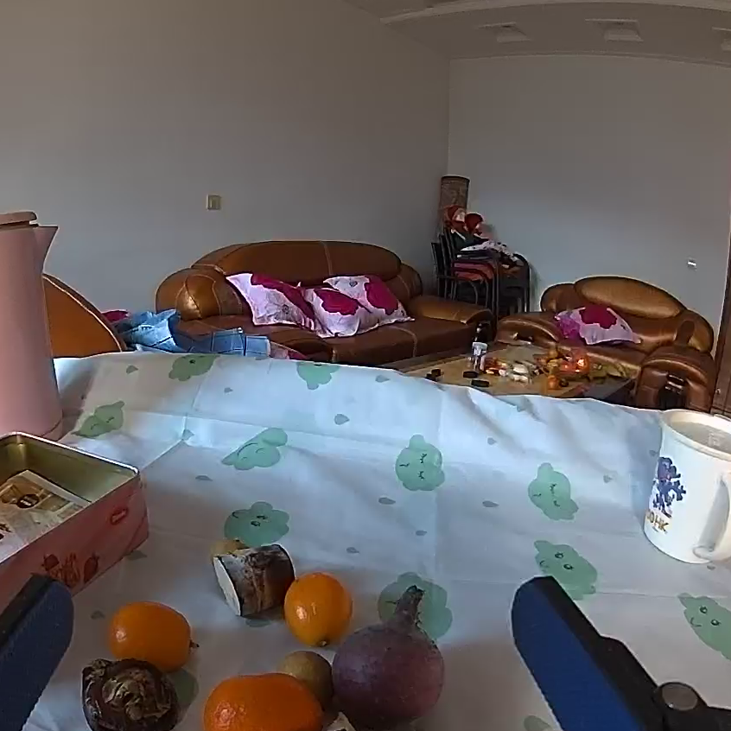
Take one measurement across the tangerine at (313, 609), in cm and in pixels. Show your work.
Real span: about 3.5 cm
Opposite edges: (283, 609), (352, 609)
Apparent span = 352 - 283 = 69 px
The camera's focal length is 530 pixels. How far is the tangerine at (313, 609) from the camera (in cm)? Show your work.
Depth = focal length * real span / apparent span = 530 * 3.5 / 69 = 26.9 cm
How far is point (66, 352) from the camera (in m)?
1.32
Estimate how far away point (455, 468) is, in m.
0.46
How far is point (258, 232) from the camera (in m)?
3.21
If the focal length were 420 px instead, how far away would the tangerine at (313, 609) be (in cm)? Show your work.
Depth = focal length * real span / apparent span = 420 * 3.5 / 69 = 21.3 cm
